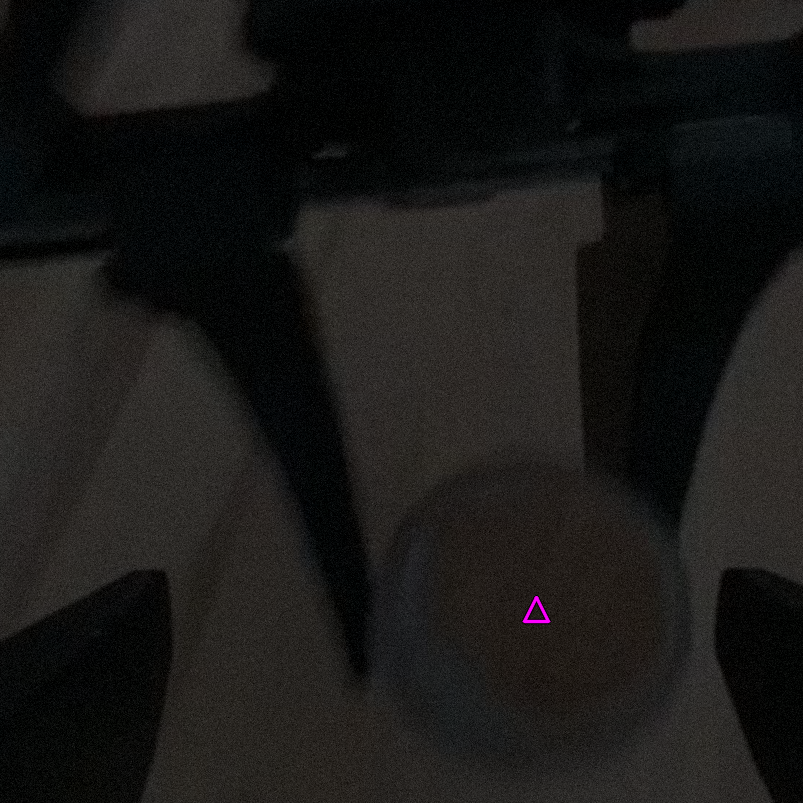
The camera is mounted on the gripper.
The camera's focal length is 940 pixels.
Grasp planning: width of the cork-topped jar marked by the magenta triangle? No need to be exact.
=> About 39 millimeters.
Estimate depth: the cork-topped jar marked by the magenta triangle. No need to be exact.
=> About 116 millimeters.
